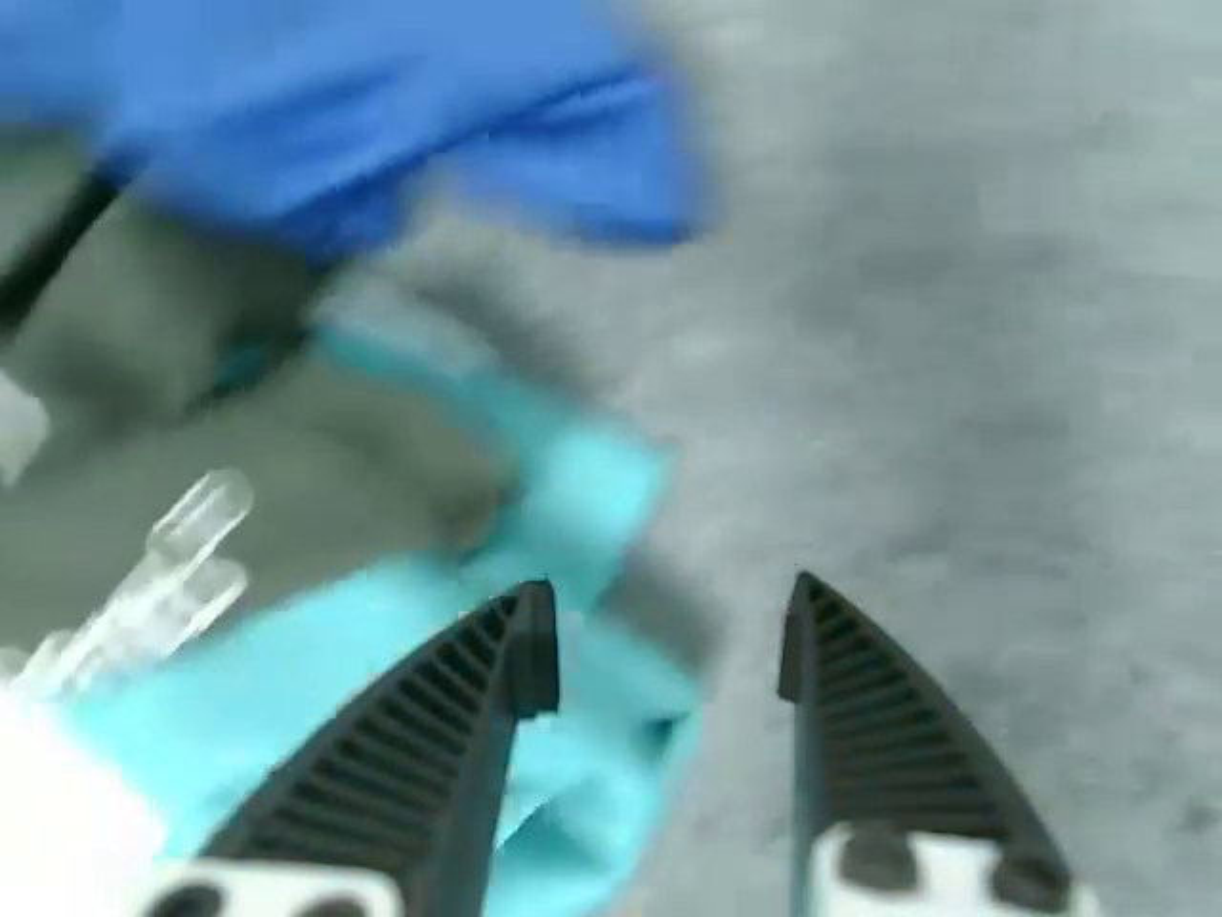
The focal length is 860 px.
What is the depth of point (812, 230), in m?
0.252
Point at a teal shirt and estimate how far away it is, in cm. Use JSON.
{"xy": [575, 497], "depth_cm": 24.8}
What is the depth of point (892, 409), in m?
0.254
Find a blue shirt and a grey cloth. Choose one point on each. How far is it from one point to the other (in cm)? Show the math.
Blue shirt: at (384, 115), depth ≈ 20.4 cm
Grey cloth: at (193, 383), depth ≈ 19.0 cm
Difference across the image ≈ 7.5 cm
Depth difference = 20.4 - 19.0 = 1.4 cm
Straight-line distance = sqrt(difference across the image^2 + depth difference^2) = sqrt(7.5^2 + 1.4^2) = 7.6 cm
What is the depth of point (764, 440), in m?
0.255
